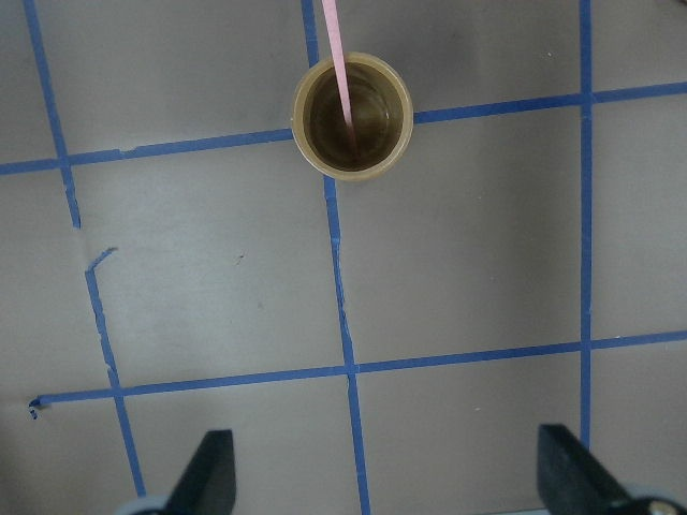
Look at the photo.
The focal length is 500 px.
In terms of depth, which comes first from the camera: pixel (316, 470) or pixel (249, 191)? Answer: pixel (249, 191)
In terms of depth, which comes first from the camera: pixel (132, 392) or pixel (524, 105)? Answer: pixel (524, 105)
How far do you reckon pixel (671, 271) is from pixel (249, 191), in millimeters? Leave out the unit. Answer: 415
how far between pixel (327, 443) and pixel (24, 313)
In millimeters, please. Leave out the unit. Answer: 340
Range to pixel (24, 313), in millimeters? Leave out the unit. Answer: 505
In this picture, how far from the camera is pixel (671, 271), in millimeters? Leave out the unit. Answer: 484
